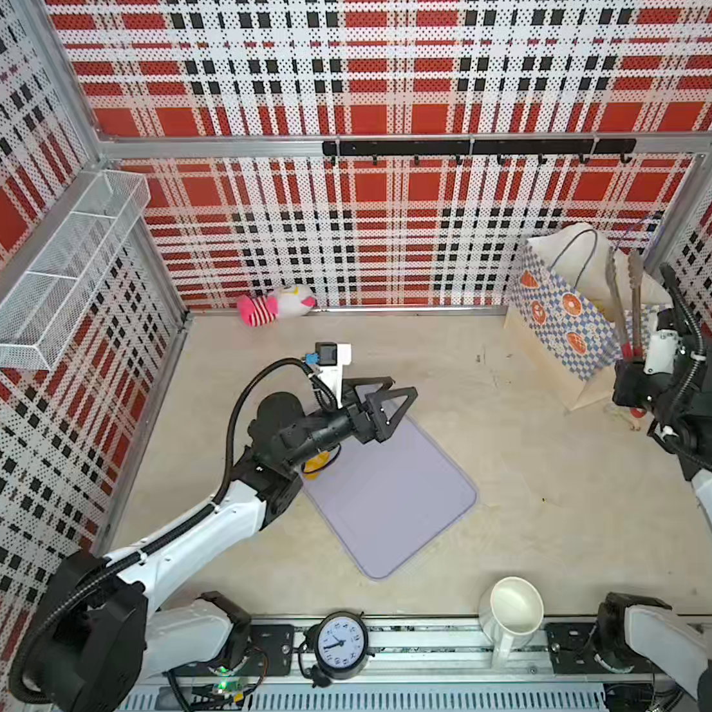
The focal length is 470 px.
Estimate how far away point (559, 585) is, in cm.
82.0
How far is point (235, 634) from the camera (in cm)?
65.6
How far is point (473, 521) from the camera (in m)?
0.890
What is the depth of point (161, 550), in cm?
47.1
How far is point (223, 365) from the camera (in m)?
1.130
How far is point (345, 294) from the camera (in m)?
1.265
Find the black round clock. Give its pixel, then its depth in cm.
(336, 647), 72.8 cm
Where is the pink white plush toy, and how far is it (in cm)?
(295, 300), 116.0 cm
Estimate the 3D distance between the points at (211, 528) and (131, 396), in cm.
66.8
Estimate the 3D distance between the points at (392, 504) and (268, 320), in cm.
55.7
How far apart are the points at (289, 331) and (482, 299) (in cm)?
51.9
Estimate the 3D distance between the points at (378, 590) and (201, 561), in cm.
39.9
